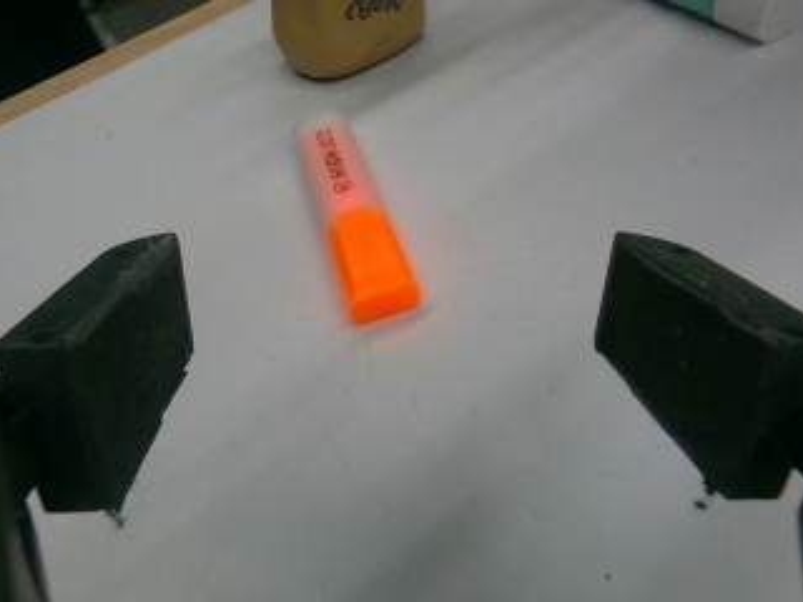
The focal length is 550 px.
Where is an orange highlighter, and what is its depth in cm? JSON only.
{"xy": [382, 292], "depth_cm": 17.4}
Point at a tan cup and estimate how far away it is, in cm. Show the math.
Position in the image: (337, 36)
Edge pixels: (277, 38), (417, 38)
Apparent span = 417 - 277 = 140 px
Real span ≈ 7.6 cm
Distance = focal length · real span / apparent span = 550 · 7.6 / 140 = 29.9 cm
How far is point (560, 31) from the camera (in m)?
0.281
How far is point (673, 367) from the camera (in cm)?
8.3
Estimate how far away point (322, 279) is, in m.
0.198
